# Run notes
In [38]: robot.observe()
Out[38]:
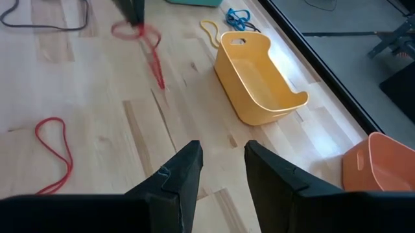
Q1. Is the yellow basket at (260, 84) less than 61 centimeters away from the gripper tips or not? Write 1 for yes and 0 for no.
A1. 1

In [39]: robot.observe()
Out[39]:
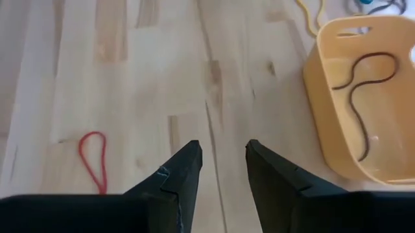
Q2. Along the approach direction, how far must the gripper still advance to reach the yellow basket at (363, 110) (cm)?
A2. 12.0 centimeters

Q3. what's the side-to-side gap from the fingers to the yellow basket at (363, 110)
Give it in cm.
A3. right 16.0 centimeters

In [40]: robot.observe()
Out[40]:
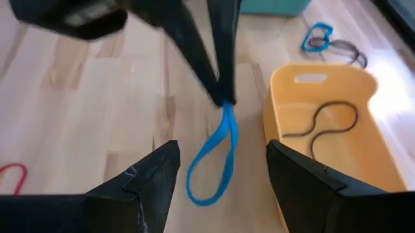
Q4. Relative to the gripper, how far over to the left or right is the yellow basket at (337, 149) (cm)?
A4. right 12.2 centimeters

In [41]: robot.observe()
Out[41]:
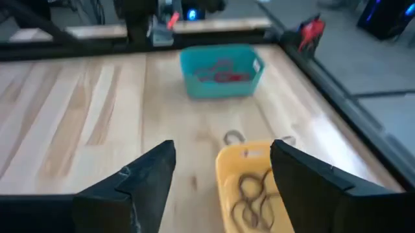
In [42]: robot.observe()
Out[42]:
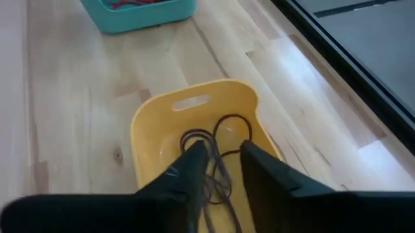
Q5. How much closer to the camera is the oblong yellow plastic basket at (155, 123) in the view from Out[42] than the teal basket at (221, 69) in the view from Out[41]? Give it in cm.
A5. 28.8 centimeters

